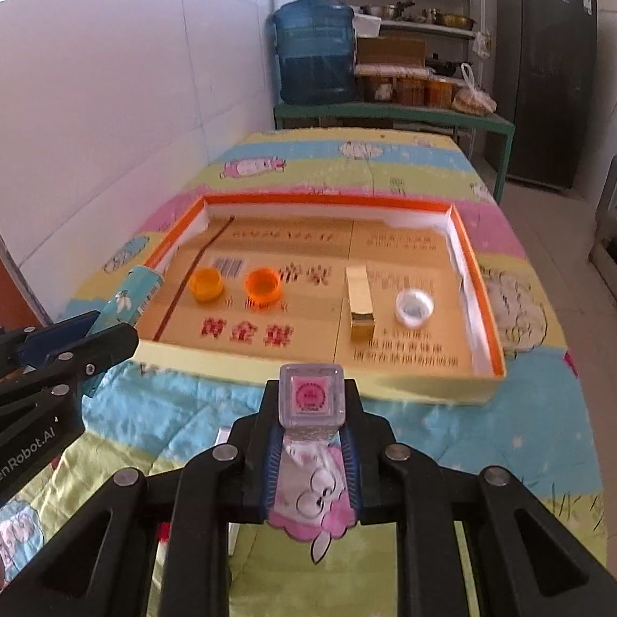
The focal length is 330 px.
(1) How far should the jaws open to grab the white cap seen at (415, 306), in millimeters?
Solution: 32 mm.
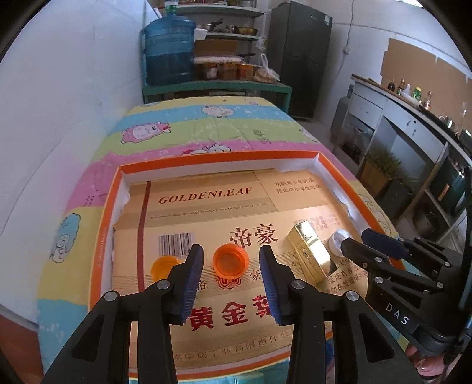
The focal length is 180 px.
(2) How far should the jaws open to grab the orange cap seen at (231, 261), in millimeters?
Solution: 31 mm.
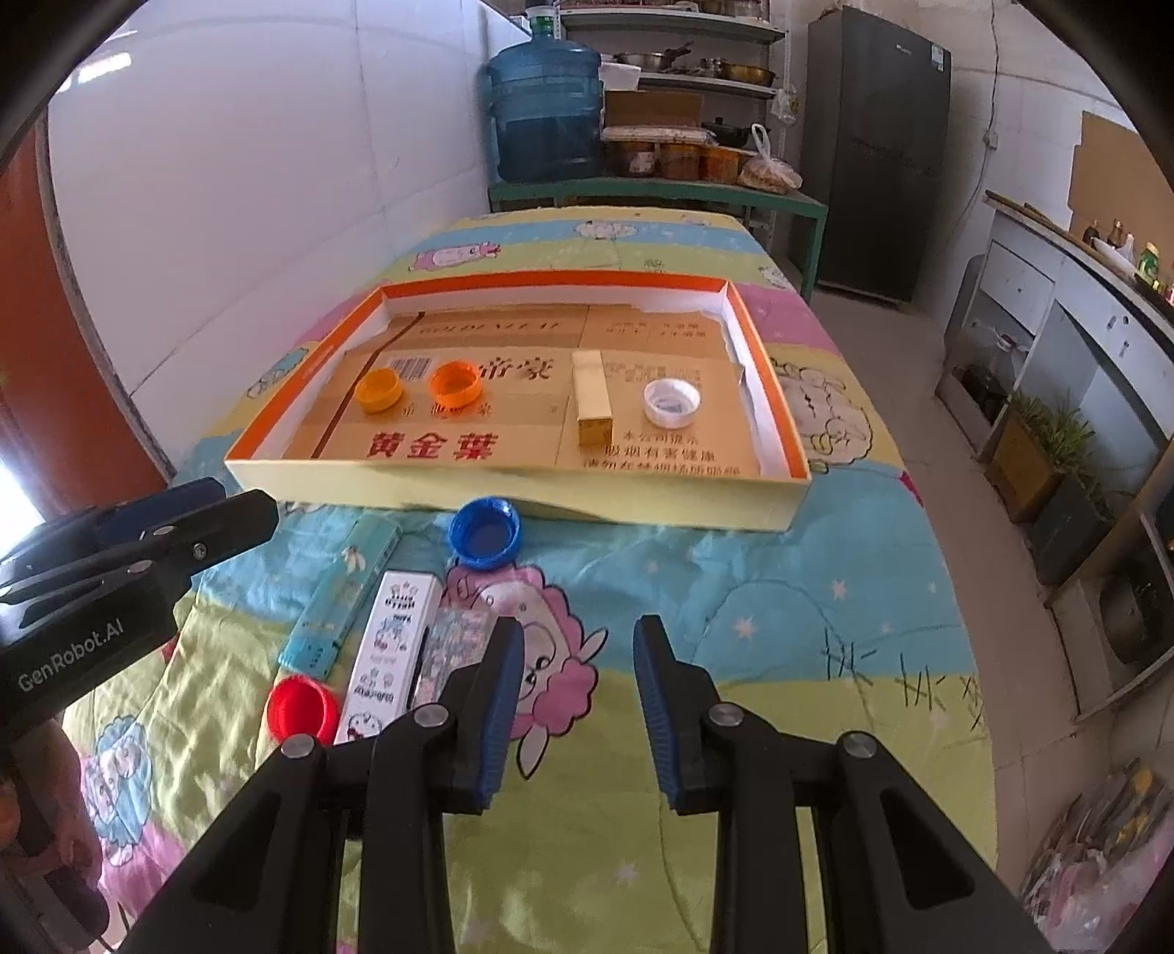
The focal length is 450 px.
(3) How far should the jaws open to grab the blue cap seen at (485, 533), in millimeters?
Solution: 32 mm.
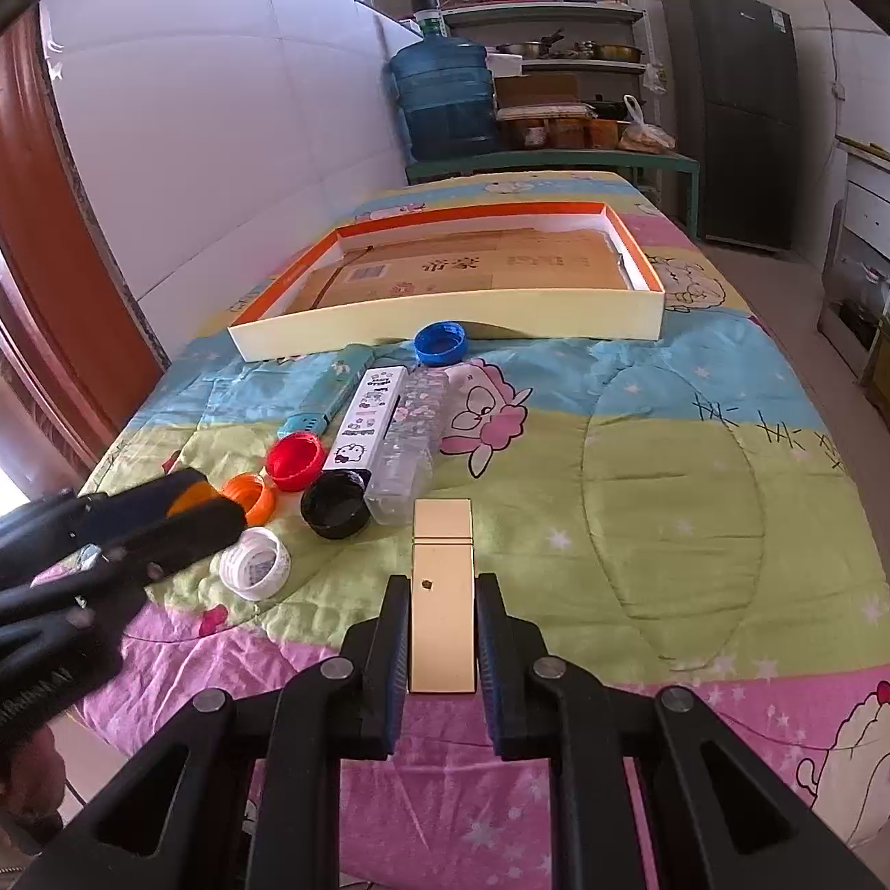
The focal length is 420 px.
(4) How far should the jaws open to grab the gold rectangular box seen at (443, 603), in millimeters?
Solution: 18 mm.
